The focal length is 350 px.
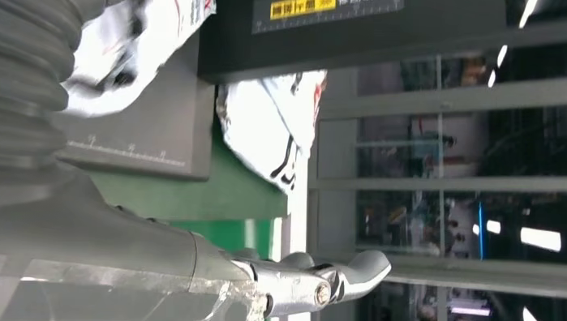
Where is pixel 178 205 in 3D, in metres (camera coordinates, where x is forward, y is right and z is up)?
(0.515, -0.152, -0.066)

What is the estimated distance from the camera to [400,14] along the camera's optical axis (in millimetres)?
397

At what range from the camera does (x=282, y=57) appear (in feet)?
1.494

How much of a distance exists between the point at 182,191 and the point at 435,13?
40.6 centimetres

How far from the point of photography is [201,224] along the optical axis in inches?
22.91

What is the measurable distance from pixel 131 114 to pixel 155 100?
1.63 inches

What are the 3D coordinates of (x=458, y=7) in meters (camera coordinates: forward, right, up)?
(0.371, 0.191, 0.167)

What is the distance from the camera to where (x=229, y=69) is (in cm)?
48.8

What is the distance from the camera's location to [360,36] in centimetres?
41.4

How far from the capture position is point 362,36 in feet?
1.355

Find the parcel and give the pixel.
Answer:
(145, 40)

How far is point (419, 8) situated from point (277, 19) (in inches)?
7.08

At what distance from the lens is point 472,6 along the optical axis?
0.365 meters

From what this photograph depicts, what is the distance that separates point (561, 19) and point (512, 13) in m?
0.044

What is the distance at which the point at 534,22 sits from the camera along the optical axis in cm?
33.9
